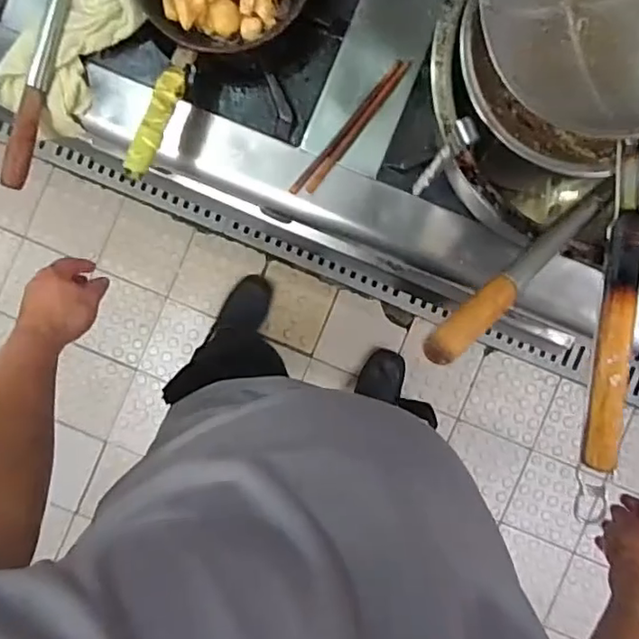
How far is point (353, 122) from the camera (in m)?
0.709
